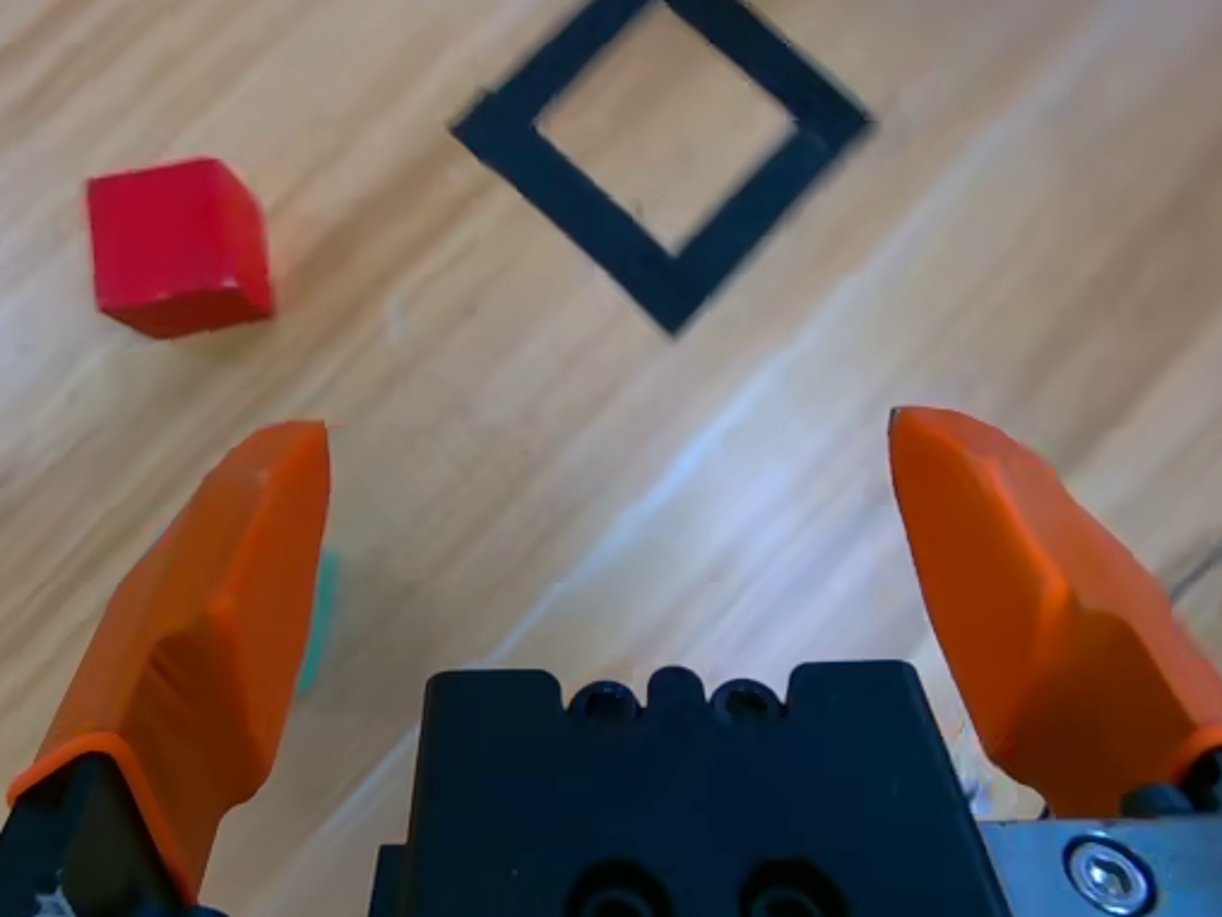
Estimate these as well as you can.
Question: To keep a napkin apart from the red cube at (179, 234), which side of the photo, right or left, should it be placed on?
Answer: Right.

Question: Which direction, left or right as seen in the image, should the red cube at (179, 234) be nudged to get it closer to the square at (669, 287)?
Answer: Right.

